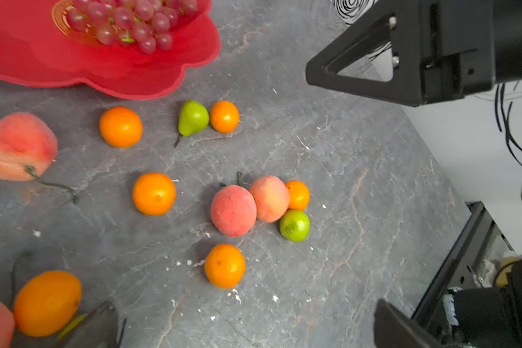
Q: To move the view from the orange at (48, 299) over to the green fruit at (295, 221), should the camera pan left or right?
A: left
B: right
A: B: right
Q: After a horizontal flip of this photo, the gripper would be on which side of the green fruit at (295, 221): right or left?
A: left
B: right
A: B: right
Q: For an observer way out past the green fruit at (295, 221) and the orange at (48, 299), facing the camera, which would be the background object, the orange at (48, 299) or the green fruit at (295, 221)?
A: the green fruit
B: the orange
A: B: the orange
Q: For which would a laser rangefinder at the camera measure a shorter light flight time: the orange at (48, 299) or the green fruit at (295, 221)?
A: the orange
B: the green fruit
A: A: the orange
